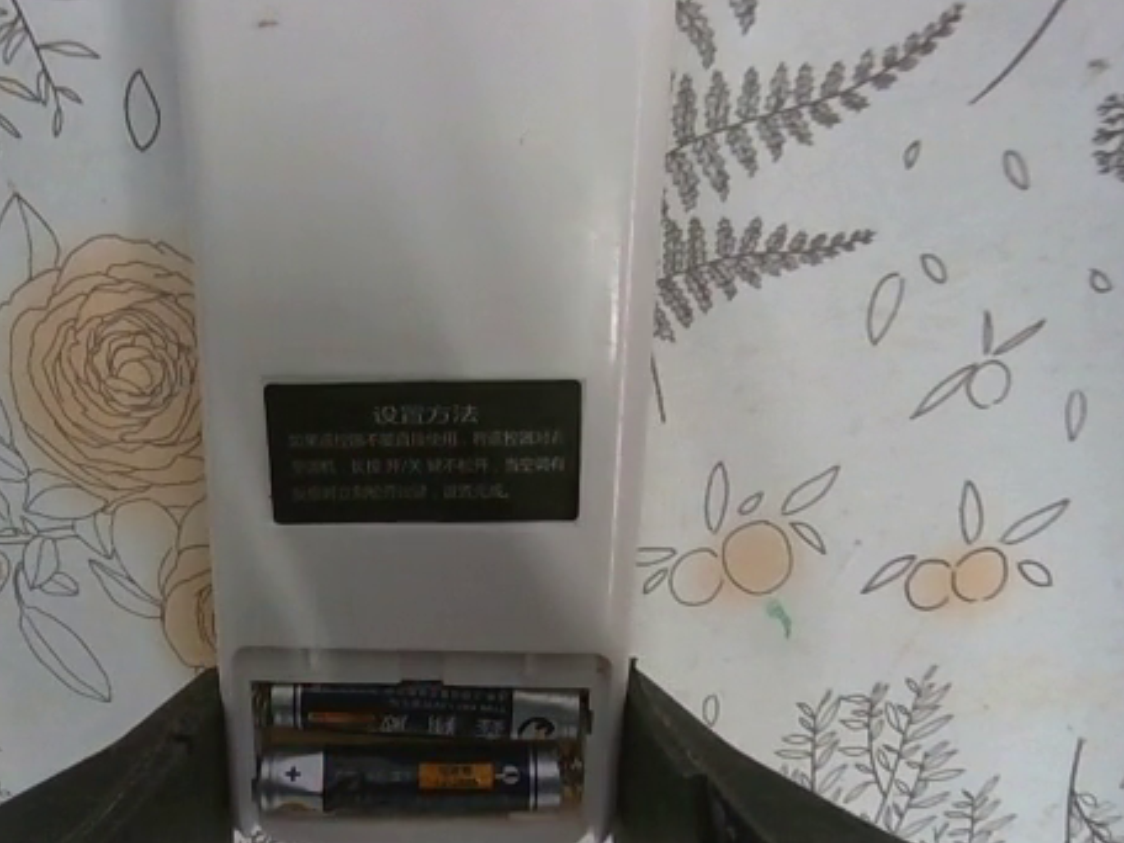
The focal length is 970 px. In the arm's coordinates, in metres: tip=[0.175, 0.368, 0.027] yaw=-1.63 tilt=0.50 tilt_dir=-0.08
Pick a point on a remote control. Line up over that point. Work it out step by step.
Remote control: at (425, 262)
Spot straight below the gripper: (428, 689)
Error right in the picture ≈ -0.001 m
Error up in the picture ≈ 0.064 m
Picture right, in the arm's axes = (cos(yaw), sin(yaw)) = (cos(-1.63), sin(-1.63)) = (-0.059, -0.998)
Picture up, in the arm's axes = (-sin(yaw), cos(yaw)) = (0.998, -0.059)
Move = error right * picture right + error up * picture up = -0.001 * (-0.059, -0.998) + 0.064 * (0.998, -0.059) = (0.064, -0.003) m
Target = tip + move = (0.175, 0.368) + (0.064, -0.003) = (0.239, 0.365) m
Distance to move = sqrt(0.064^2 + (-0.003)^2) = 0.064 m
Already lined up (within 0.02 m)? 0.064 >= 0.02, so no
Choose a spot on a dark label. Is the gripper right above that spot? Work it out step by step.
Dark label: at (420, 447)
Spot straight below the gripper: (428, 689)
Error right in the picture ≈ -0.001 m
Error up in the picture ≈ 0.044 m
Picture right, in the arm's axes = (cos(yaw), sin(yaw)) = (cos(-1.63), sin(-1.63)) = (-0.059, -0.998)
Picture up, in the arm's axes = (-sin(yaw), cos(yaw)) = (0.998, -0.059)
Move = error right * picture right + error up * picture up = -0.001 * (-0.059, -0.998) + 0.044 * (0.998, -0.059) = (0.044, -0.002) m
Target = tip + move = (0.175, 0.368) + (0.044, -0.002) = (0.219, 0.366) m
Distance to move = sqrt(0.044^2 + (-0.002)^2) = 0.044 m
Lined up (within 0.02 m)? 0.044 >= 0.02, so no
